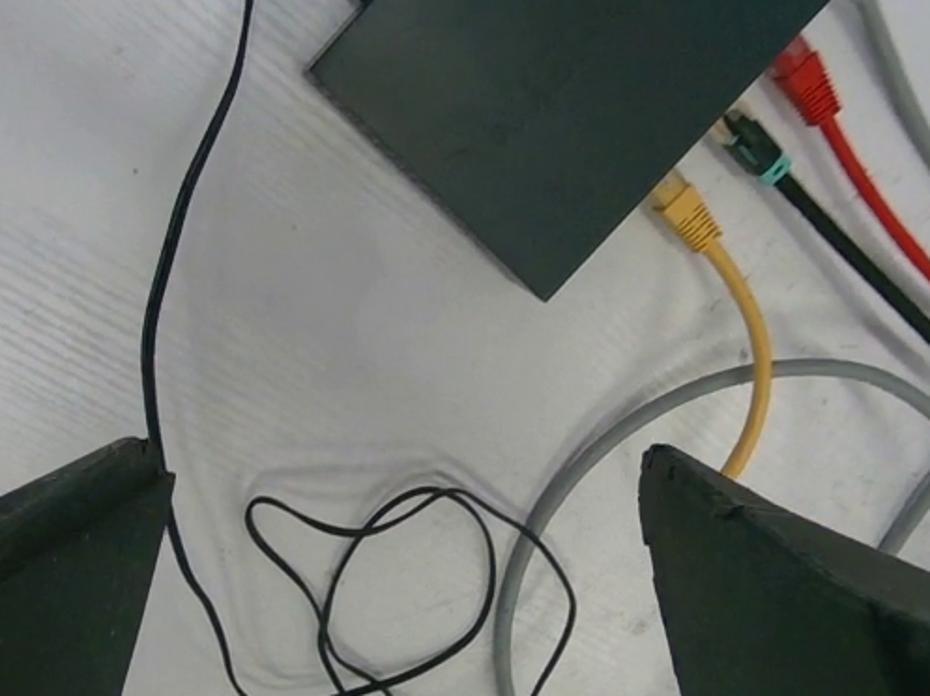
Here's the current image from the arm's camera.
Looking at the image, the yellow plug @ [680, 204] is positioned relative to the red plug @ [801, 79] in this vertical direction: down.
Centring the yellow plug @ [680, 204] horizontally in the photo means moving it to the left.
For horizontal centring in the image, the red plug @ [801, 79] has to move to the left.
